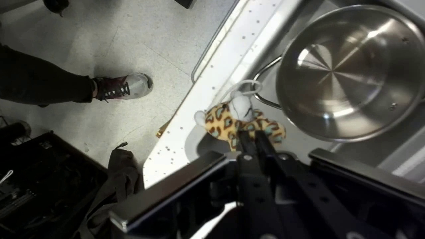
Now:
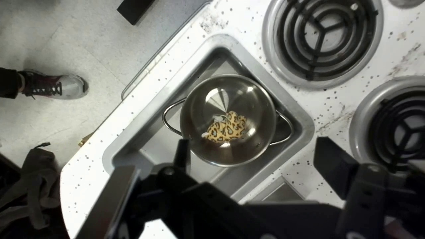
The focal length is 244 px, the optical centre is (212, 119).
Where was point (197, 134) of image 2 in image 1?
[298, 105]
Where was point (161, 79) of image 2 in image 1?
[244, 36]
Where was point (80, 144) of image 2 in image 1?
[158, 135]
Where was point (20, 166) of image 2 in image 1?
[106, 167]
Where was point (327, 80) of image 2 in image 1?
out of view
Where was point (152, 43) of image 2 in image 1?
[209, 24]
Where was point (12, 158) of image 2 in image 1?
[99, 160]
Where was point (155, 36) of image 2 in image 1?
[210, 15]
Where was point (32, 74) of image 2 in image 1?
[101, 79]
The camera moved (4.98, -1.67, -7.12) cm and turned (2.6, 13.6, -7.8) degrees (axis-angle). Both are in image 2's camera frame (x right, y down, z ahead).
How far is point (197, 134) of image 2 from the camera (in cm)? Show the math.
Match in image 1: (298, 105)
Lens distortion: small
With the camera's turn undone = (298, 105) rotated by (-2.6, -13.6, 7.8) degrees = (237, 124)
Shift in x = 237 - 197 = 40 px
Pixels from centre = 237 - 212 = 25 px
Depth = (focal length * move right - pixels from centre * move ahead) / shift = (244 * 4.98 - 25 * (-7.12)) / 40 = (1215.12 - (-178)) / 40 = 1393.12 / 40 = 34.8 cm
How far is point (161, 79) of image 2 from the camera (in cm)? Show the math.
Match in image 1: (244, 36)
Lens distortion: small
With the camera's turn undone = (244, 36) rotated by (-2.6, -13.6, 7.8) degrees = (196, 50)
Shift in x = 196 - 161 = 35 px
Pixels from centre = 196 - 212 = -16 px
Depth = (focal length * move right - pixels from centre * move ahead) / shift = (244 * 4.98 - (-16) * (-7.12)) / 35 = (1215.12 - 113.92) / 35 = 1101.2 / 35 = 31.5 cm
